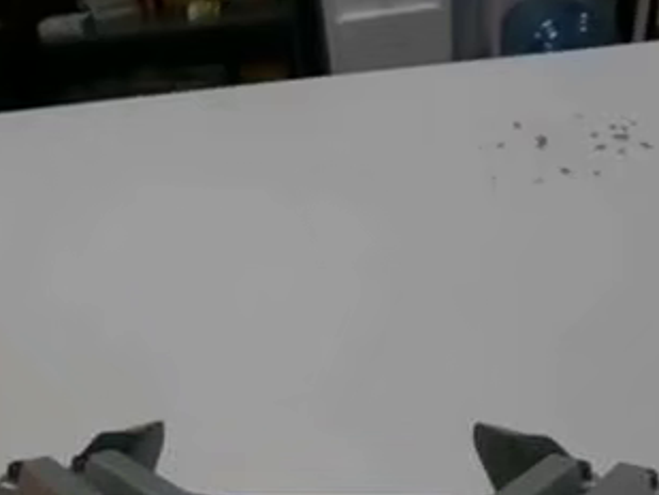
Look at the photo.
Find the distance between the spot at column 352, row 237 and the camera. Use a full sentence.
The depth of the spot at column 352, row 237 is 0.467 meters.
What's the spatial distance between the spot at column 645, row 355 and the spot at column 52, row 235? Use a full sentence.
The distance of the spot at column 645, row 355 from the spot at column 52, row 235 is about 0.407 meters.
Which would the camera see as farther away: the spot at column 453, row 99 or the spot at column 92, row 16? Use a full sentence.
Comparing how far the spot at column 453, row 99 and the spot at column 92, row 16 are from the camera, the farther is the spot at column 92, row 16.
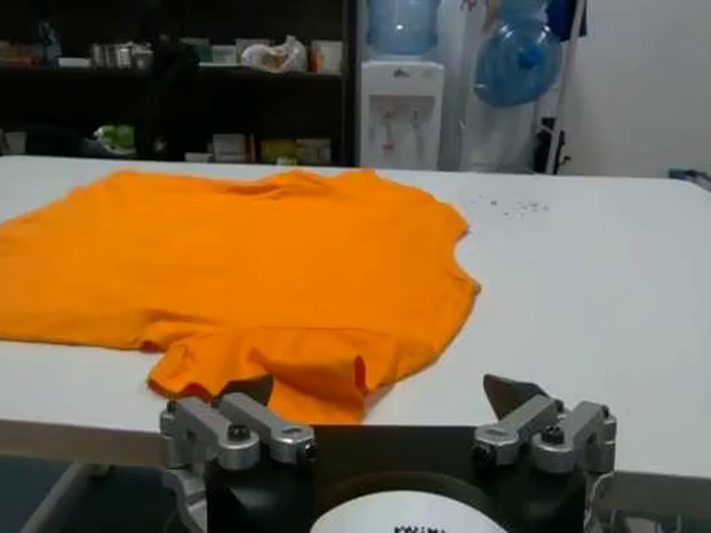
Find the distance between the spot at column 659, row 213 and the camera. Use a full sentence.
The depth of the spot at column 659, row 213 is 0.620 meters.
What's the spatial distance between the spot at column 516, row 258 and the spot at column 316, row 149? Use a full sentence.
The distance of the spot at column 516, row 258 from the spot at column 316, row 149 is about 1.670 meters.
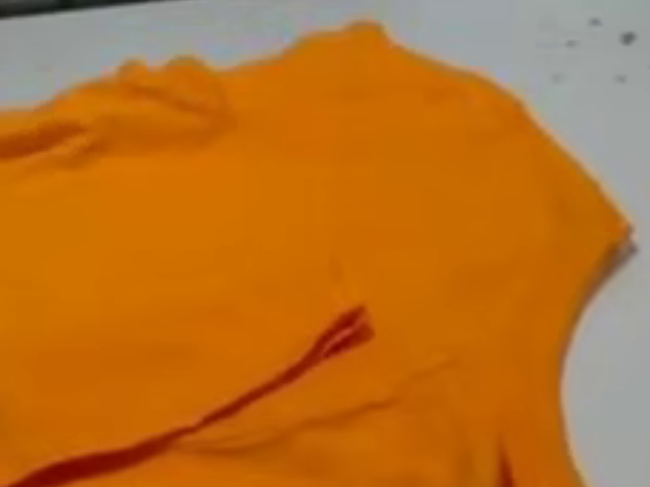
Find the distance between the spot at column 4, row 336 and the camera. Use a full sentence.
The depth of the spot at column 4, row 336 is 0.348 meters.
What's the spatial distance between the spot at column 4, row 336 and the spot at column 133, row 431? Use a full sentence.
The distance of the spot at column 4, row 336 from the spot at column 133, row 431 is about 0.083 meters.
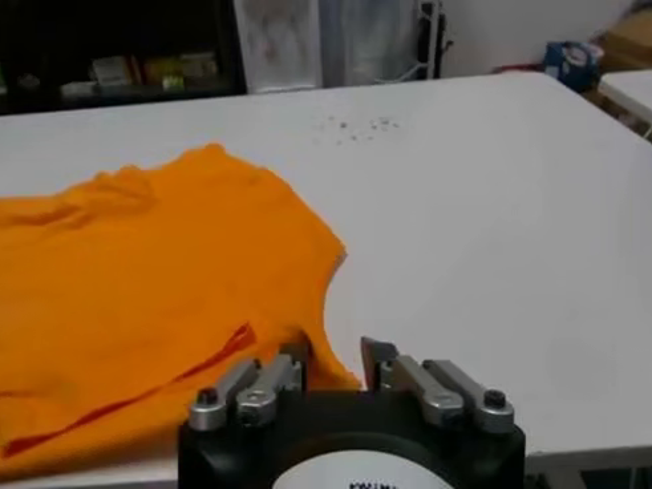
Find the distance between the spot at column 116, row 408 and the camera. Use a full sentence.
The depth of the spot at column 116, row 408 is 0.260 meters.
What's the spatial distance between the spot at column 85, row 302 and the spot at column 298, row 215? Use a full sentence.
The distance of the spot at column 85, row 302 from the spot at column 298, row 215 is about 0.194 meters.
